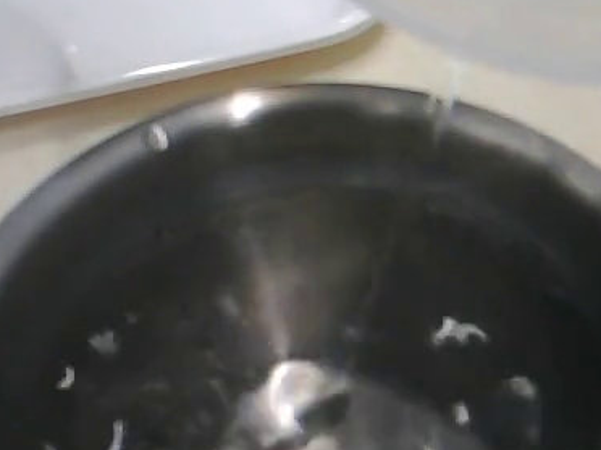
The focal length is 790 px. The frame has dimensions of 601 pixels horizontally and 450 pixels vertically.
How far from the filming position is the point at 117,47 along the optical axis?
23.2cm

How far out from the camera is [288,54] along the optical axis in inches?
8.69

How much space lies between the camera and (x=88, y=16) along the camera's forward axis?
24.4 cm

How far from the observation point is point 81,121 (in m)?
0.211

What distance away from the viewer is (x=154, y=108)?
0.699 feet

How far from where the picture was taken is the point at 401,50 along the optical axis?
230 mm

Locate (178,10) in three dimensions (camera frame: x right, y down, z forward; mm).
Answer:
(-38, -66, 244)

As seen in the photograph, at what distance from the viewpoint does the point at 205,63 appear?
0.214 m

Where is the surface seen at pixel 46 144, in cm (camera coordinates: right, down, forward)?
(-6.6, -2.1, 20.5)

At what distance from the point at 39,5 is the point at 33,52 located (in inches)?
1.00

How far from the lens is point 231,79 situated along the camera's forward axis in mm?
221

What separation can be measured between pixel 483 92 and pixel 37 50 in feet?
0.421

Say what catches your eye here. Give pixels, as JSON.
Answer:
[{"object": "cup", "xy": [20, 337]}]
